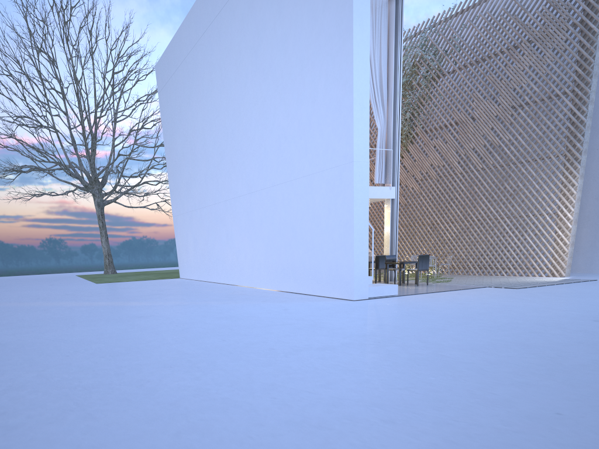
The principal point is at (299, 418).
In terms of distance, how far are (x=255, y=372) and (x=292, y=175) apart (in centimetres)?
457

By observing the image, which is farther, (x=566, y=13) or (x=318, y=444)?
(x=566, y=13)

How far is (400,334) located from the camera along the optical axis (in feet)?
10.7

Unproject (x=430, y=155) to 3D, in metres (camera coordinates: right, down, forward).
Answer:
(2.37, -4.74, 8.68)

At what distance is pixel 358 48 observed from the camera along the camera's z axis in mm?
4590

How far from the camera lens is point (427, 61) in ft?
27.5

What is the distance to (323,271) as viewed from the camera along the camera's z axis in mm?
5808

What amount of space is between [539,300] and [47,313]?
5269 mm

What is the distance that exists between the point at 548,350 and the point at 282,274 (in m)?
4.77

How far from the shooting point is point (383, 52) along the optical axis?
6.77 metres

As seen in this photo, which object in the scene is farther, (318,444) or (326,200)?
(326,200)

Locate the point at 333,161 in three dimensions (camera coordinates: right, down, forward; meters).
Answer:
(0.37, -2.77, 5.19)

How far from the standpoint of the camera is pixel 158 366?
266 cm

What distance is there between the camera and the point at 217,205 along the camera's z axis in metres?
8.56

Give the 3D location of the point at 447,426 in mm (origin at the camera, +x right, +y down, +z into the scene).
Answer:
(495, 29, 1612)

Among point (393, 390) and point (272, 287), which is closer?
point (393, 390)

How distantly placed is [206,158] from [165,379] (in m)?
7.72

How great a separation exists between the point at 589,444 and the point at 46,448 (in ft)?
5.55

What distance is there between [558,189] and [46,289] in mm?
9301

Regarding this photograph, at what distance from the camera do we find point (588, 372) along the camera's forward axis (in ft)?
7.15

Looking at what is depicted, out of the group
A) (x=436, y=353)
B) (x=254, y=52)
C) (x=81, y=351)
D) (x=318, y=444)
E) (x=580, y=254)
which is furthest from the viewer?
(x=580, y=254)

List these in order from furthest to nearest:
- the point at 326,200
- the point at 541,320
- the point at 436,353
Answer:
the point at 326,200
the point at 541,320
the point at 436,353

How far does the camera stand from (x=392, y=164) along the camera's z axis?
7.16 metres
